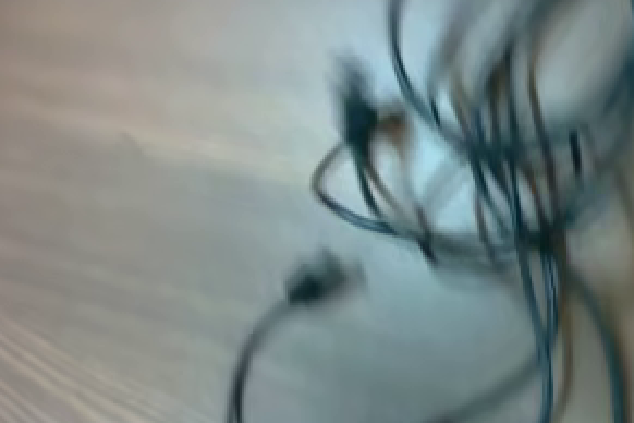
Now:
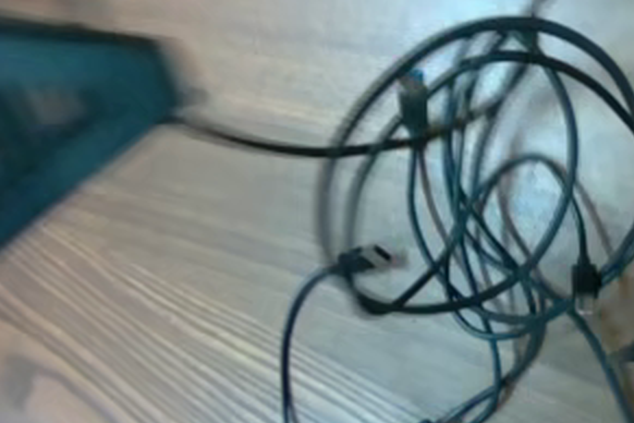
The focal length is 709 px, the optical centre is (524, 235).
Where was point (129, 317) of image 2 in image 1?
[20, 399]
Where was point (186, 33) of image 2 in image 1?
[116, 71]
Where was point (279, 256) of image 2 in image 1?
[209, 324]
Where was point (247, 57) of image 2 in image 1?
[185, 96]
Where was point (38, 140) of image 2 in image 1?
moved
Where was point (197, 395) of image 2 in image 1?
out of view
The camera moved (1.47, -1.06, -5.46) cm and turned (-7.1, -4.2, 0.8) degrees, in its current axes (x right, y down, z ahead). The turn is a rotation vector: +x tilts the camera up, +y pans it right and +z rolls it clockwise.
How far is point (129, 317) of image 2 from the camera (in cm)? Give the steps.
Same point in image 1: (20, 399)
Lens distortion: too large to triangulate
Estimated depth: about 48.9 cm
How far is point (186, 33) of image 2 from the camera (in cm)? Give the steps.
Same point in image 1: (116, 71)
Lens distortion: small
With the camera's turn undone = (116, 71) rotated by (7.1, 4.2, -0.8) degrees = (167, -11)
Parallax in y = -11 - 33 = -44 px
Pixels from centre = -11 - 235 = -246 px
Depth = (focal length * move down - pixels from centre * move ahead) / parallax = (709 * (-1.06) - (-246) * (-5.46)) / (-44) = (-751.54 - 1343.16) / (-44) = -2094.7 / (-44) = 47.6 cm
